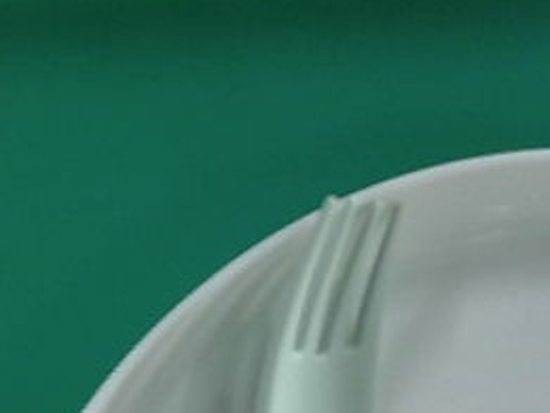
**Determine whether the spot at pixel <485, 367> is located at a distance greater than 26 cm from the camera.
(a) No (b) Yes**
a

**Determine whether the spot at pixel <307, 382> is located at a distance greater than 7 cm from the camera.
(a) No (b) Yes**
b

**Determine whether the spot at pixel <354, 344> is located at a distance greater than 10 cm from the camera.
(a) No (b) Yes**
b

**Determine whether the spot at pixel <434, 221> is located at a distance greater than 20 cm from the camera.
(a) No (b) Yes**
a

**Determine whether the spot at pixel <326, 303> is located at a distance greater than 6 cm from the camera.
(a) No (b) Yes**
b

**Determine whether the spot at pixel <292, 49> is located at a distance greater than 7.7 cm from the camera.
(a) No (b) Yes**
b

